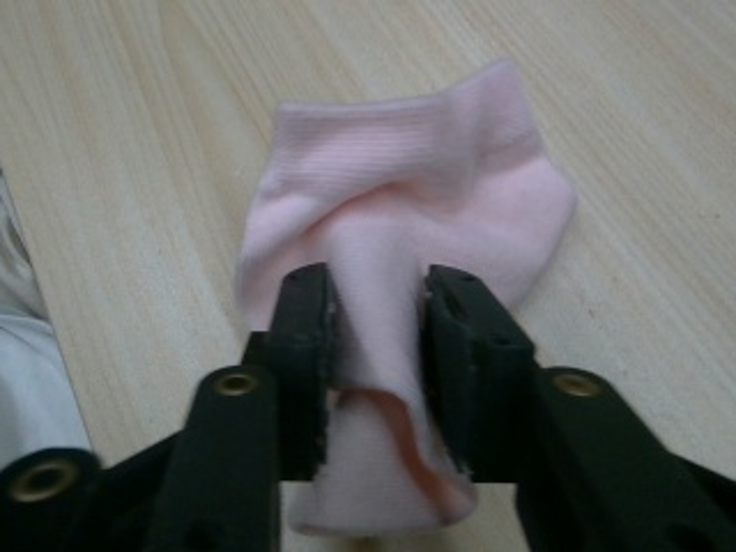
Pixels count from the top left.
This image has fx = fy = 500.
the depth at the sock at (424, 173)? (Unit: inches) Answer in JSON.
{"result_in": 3.6}
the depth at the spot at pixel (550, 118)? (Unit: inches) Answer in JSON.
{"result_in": 5.5}
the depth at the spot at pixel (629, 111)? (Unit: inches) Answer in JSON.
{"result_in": 5.5}
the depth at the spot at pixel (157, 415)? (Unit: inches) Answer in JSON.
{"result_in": 4.7}
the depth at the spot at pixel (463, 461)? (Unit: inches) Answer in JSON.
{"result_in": 2.8}
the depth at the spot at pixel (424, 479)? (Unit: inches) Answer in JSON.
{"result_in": 3.1}
